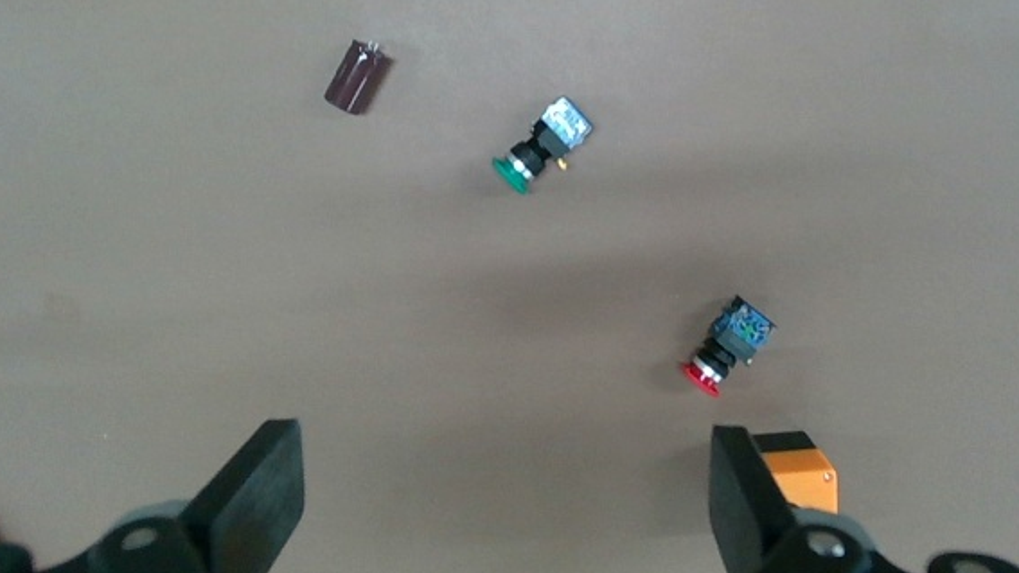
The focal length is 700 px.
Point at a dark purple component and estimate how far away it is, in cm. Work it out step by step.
Pixel: (363, 67)
Opposite edges: (343, 107), (375, 43)
Span in the image = sqrt((375 - 343)^2 + (107 - 43)^2) = 72 px
Physical span: about 5.5 cm
Depth = focal length * physical span / span in the image = 700 * 5.5 / 72 = 53.5 cm
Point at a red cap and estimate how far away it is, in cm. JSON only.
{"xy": [703, 381], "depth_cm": 56.2}
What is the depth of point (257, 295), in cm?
57.3
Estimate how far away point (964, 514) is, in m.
0.606
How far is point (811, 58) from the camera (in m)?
0.547
